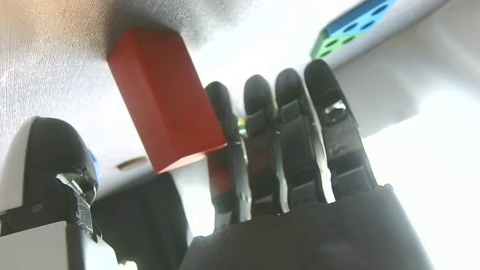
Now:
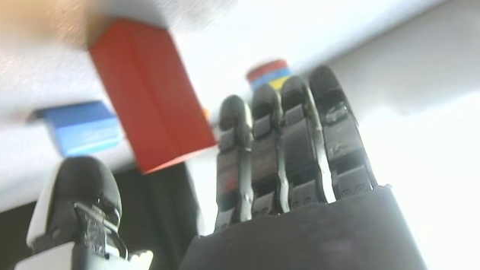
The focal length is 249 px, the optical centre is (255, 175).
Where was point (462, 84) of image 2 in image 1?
[378, 120]
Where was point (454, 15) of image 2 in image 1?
[368, 67]
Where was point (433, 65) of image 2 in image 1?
[355, 106]
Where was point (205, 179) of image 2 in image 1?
[192, 197]
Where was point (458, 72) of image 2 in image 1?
[374, 112]
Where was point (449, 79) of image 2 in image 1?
[368, 117]
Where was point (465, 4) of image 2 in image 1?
[376, 58]
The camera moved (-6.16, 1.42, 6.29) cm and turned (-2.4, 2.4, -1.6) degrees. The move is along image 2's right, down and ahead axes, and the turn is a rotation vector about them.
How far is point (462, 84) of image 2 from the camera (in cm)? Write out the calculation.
In image 1: (378, 120)
Lens distortion: small
Corrected for the turn = (378, 120) rotated by (2.4, -2.4, 1.6) degrees = (368, 113)
Disparity in x = 368 - 462 = -94 px
Pixels from centre = 368 - 255 = 113 px
Depth = (focal length * move right - pixels from centre * move ahead) / disparity = (249 * (-6.16) - 113 * 6.29) / (-94) = (-1533.84 - 710.77) / (-94) = -2244.61 / (-94) = 23.9 cm
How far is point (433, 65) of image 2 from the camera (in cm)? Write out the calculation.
In image 1: (355, 106)
Lens distortion: small
Corrected for the turn = (355, 106) rotated by (2.4, -2.4, 1.6) degrees = (346, 99)
Disparity in x = 346 - 433 = -87 px
Pixels from centre = 346 - 255 = 91 px
Depth = (focal length * move right - pixels from centre * move ahead) / disparity = (249 * (-6.16) - 91 * 6.29) / (-87) = (-1533.84 - 572.39) / (-87) = -2106.23 / (-87) = 24.2 cm
